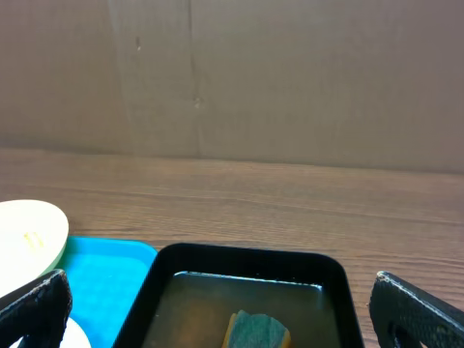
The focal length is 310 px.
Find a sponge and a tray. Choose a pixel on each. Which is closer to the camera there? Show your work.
Sponge: pixel (256, 332), depth ≈ 26.8 cm
Tray: pixel (209, 280), depth ≈ 34.1 cm
Depths: 26.8 < 34.1
Closer: sponge
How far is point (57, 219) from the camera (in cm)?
38.7
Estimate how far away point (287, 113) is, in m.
0.567
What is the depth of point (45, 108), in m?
0.672
